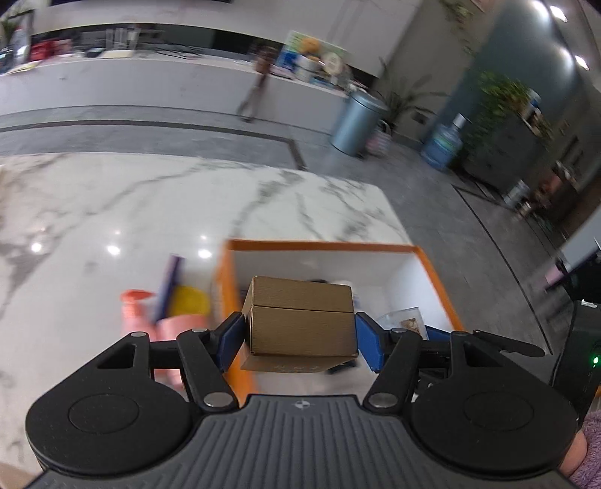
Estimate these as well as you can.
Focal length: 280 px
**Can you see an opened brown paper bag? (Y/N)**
N.

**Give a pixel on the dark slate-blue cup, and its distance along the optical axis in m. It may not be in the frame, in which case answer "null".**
null

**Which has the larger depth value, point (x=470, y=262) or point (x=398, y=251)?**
Point (x=470, y=262).

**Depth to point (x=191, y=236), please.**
Roughly 0.391 meters.

